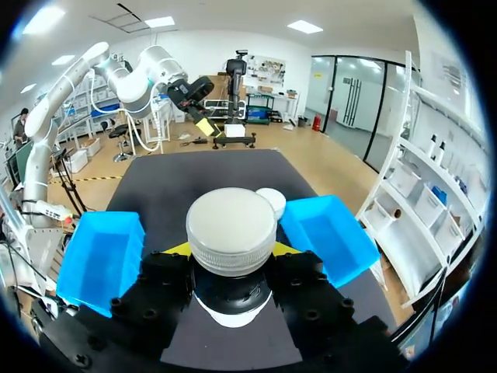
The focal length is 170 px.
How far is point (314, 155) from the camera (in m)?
2.661
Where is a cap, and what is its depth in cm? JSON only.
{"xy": [231, 223], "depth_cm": 7.4}
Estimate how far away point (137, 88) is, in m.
0.347
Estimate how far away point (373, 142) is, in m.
2.537
